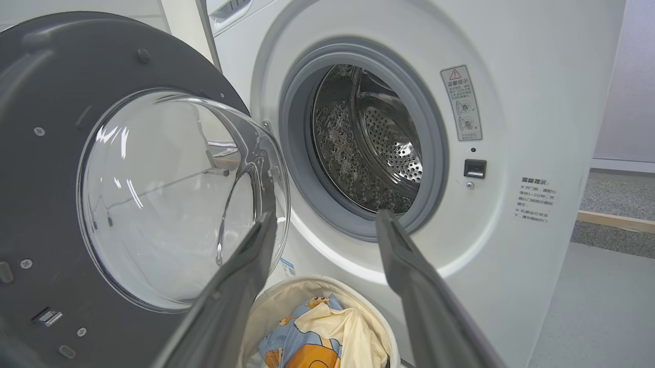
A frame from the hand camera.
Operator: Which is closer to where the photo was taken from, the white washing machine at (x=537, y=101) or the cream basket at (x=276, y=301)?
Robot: I'd say the white washing machine.
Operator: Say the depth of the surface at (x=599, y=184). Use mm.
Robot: Its depth is about 844 millimetres.
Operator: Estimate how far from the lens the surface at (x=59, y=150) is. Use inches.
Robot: I'd say 7.9 inches.
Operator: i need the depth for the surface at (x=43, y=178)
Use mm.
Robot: Looks like 191 millimetres.
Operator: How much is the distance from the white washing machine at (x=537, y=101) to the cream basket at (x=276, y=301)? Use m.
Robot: Best guess: 0.545 metres.
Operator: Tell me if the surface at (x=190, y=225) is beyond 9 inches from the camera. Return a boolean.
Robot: True
